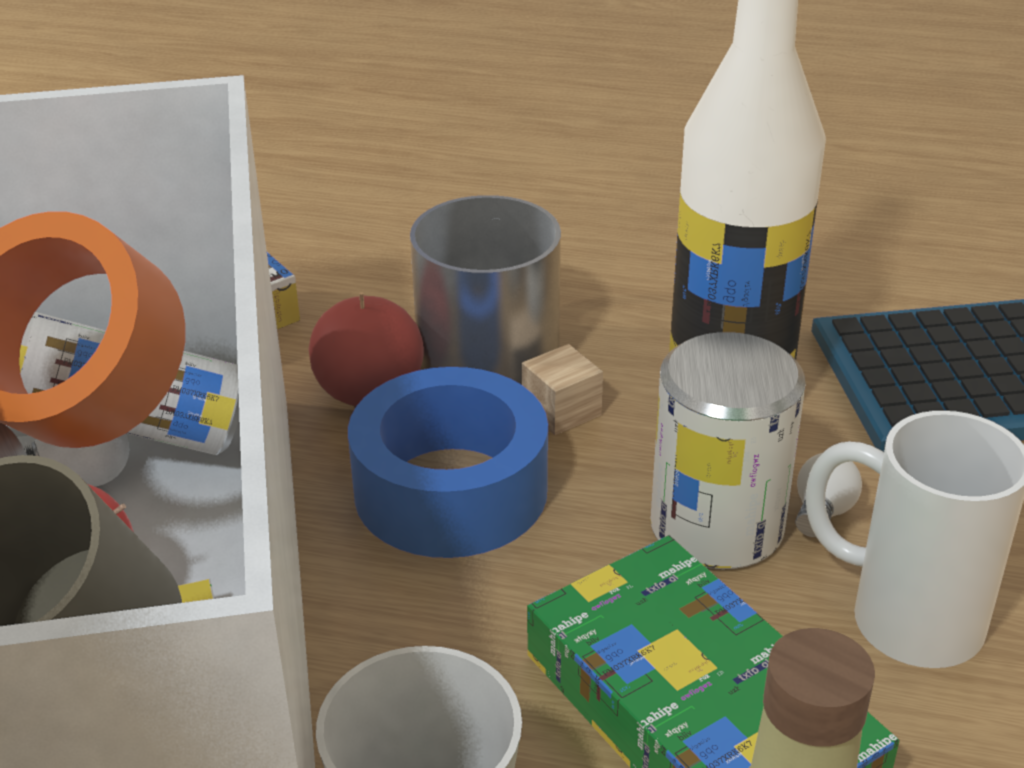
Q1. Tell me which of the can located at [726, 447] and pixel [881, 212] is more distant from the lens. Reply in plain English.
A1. Pixel [881, 212] is further away.

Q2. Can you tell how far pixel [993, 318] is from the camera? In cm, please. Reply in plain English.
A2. Maybe 92.8 cm.

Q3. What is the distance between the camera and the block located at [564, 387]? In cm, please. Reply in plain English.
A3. Approximately 84.3 cm.

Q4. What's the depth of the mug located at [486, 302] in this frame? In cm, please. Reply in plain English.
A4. It's about 84.1 cm away.

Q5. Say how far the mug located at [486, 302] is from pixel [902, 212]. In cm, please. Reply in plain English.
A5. About 39.5 cm, straight-line.

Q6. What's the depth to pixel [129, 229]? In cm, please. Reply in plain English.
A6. That's 79.2 cm.

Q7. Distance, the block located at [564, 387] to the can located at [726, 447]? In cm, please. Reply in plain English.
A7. I'd say 15.4 cm.

